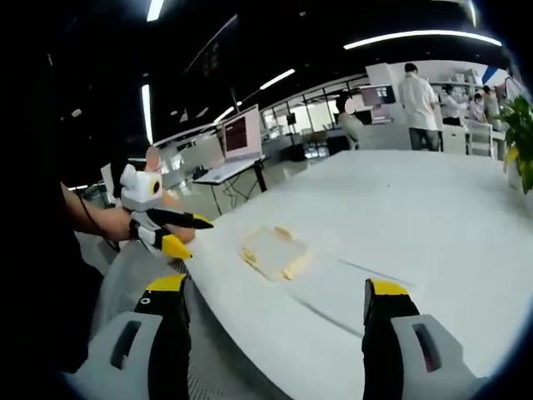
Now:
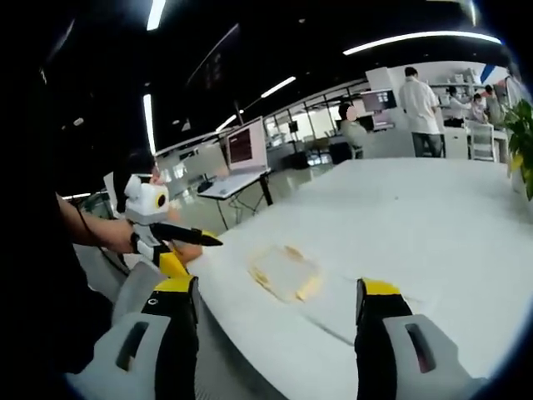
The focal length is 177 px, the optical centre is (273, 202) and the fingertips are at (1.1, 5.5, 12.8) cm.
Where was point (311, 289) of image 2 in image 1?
[298, 267]
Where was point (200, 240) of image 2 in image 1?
[192, 223]
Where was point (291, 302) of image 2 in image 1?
[277, 280]
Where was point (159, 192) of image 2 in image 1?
[154, 179]
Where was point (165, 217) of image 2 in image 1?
[159, 202]
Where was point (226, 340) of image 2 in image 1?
[217, 326]
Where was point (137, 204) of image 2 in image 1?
[134, 192]
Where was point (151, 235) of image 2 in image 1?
[149, 220]
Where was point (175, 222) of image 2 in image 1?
[168, 208]
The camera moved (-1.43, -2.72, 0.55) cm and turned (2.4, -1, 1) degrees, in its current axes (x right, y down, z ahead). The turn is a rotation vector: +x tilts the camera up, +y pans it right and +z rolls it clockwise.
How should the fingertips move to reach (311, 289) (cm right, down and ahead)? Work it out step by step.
Match in image 1: (298, 267)
Lens distortion: too large to triangulate
Estimated depth ≈ 29.8 cm
Right of the camera ≈ 7.2 cm
Down from the camera ≈ 16.2 cm
Offset = (right, down, depth) − fingertips = (7.2, 16.2, 29.8) − (1.1, 5.5, 12.8) = (6.1, 10.7, 17.0) cm
Would closing now pinch that exact spot? no
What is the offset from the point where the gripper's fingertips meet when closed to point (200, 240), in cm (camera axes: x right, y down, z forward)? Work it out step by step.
Match in image 1: (192, 223)
Lens distortion: too large to triangulate
Estimated depth ≈ 30.9 cm
Right of the camera ≈ -13.8 cm
Down from the camera ≈ 7.1 cm
Offset = (right, down, depth) − fingertips = (-13.8, 7.1, 30.9) − (1.1, 5.5, 12.8) = (-14.9, 1.6, 18.1) cm
Would closing now pinch that exact spot? no
